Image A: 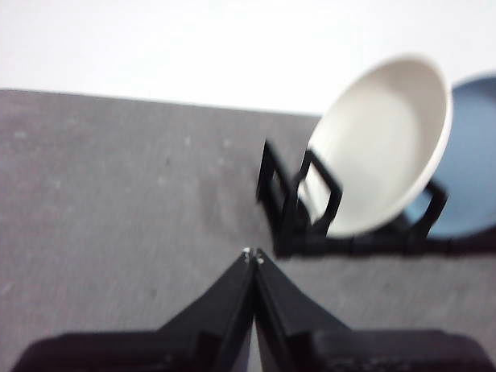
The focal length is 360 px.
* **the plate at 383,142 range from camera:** 0.41 metres
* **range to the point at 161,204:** 0.43 metres
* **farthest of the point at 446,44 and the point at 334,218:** The point at 446,44
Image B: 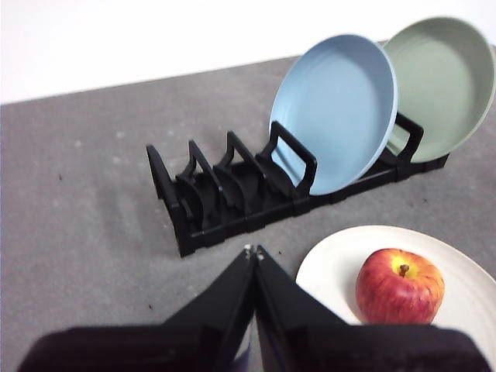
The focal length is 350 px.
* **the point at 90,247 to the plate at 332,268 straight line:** 0.27 metres
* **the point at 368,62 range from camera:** 0.41 metres
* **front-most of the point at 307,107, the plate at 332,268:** The plate at 332,268
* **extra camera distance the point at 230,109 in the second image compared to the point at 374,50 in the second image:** 0.25 metres
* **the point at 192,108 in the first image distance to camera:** 0.75 metres
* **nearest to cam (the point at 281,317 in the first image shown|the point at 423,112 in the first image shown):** The point at 281,317 in the first image shown
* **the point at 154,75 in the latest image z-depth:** 0.75 metres
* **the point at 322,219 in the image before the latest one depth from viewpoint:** 0.39 metres
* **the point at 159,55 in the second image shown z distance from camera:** 0.73 metres
